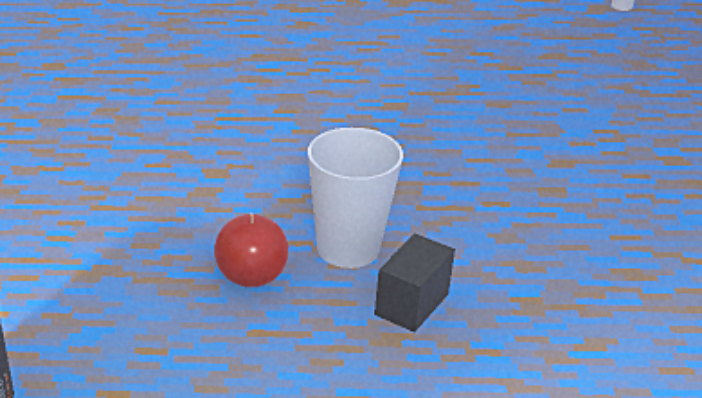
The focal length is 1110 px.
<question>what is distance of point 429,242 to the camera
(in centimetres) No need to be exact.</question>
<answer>104 cm</answer>
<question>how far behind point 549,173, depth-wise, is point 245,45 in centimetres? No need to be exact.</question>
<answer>21 cm</answer>
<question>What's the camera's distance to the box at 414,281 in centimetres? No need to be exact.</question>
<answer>99 cm</answer>
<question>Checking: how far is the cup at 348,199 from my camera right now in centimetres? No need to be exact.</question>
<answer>103 cm</answer>
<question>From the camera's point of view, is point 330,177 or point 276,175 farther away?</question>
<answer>Point 276,175</answer>
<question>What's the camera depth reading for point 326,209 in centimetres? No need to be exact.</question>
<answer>105 cm</answer>
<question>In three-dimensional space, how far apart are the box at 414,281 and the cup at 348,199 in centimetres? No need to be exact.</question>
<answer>10 cm</answer>
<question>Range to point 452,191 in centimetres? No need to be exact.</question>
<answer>121 cm</answer>
